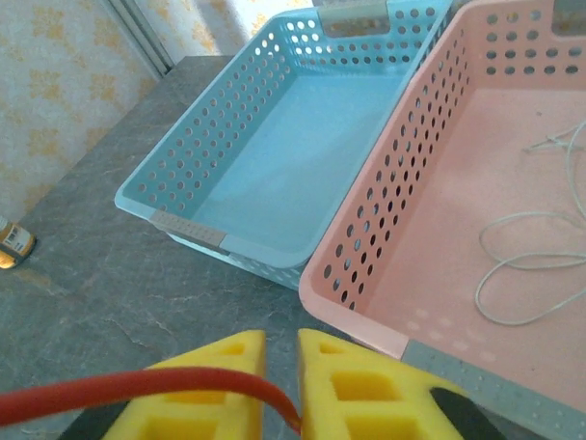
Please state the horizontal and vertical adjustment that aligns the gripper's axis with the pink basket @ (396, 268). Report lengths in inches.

right 3.3 inches, down 3.5 inches

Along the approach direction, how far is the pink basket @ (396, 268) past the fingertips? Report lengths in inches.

6.2 inches

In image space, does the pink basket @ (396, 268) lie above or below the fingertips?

above

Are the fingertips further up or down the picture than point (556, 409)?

up

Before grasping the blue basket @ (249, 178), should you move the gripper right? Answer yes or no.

no

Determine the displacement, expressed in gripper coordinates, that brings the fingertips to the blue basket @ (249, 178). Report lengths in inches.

left 1.4 inches, down 3.1 inches, forward 12.0 inches

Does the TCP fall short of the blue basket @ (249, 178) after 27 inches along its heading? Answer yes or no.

no

